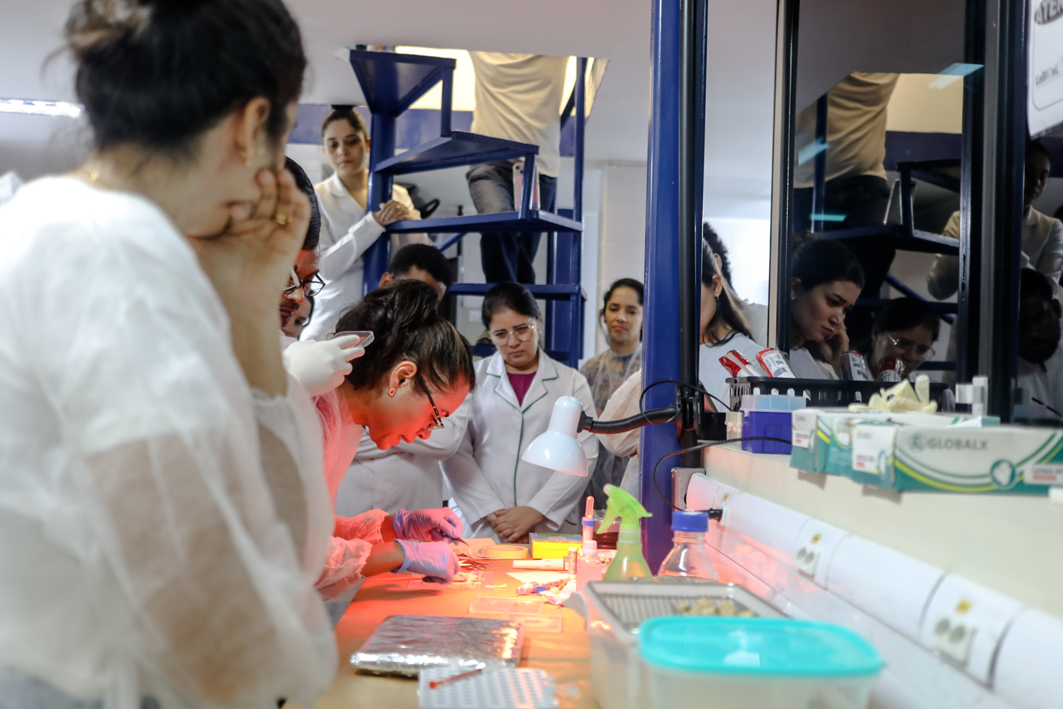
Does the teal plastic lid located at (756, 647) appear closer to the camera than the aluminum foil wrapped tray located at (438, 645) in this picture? Yep
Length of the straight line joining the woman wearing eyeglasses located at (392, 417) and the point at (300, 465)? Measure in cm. 88.2
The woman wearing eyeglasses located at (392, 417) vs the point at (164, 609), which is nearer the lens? point at (164, 609)
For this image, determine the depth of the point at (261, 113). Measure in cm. 98.3
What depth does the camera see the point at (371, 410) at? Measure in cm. 190.2
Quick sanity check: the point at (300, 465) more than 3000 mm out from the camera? Nope
